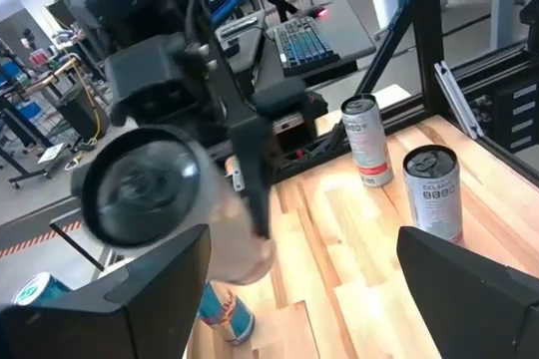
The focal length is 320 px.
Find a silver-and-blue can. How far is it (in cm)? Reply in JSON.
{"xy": [225, 313], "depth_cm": 40.2}
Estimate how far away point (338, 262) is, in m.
0.482
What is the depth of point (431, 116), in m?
0.645
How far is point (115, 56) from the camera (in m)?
0.201
